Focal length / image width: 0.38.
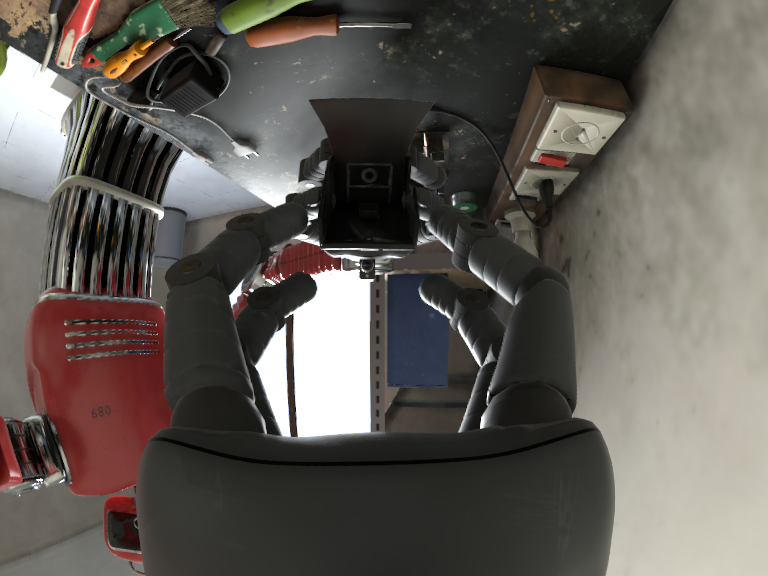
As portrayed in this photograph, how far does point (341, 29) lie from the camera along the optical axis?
0.18 meters

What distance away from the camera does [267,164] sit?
0.42 m

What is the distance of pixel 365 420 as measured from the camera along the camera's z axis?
148.3cm

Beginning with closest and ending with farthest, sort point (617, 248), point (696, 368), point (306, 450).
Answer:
point (306, 450) < point (696, 368) < point (617, 248)

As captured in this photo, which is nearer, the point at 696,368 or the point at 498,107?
the point at 696,368

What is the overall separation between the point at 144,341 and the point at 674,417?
0.75 m

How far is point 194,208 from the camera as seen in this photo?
159.8 centimetres

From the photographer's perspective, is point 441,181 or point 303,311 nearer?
point 441,181

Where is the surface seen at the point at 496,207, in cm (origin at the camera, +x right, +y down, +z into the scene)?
(21.1, -15.1, 50.2)

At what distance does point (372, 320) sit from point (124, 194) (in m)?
0.62

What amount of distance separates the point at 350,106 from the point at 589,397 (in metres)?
0.46

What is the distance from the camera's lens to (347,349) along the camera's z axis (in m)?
1.54

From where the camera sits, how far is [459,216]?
0.363 ft

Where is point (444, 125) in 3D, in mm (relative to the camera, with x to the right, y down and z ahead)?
(79, -211, 331)

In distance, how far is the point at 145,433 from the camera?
0.34 meters

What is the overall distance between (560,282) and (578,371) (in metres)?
0.42

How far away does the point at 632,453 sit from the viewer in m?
0.20

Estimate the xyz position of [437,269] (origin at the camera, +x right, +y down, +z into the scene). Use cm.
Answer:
(13.0, -4.5, 69.4)

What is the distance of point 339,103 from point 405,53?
6.61 inches

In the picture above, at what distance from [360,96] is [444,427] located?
0.85m

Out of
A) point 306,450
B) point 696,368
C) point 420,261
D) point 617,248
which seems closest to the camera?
point 306,450

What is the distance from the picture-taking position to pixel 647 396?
0.655 feet

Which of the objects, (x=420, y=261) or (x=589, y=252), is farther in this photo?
(x=420, y=261)
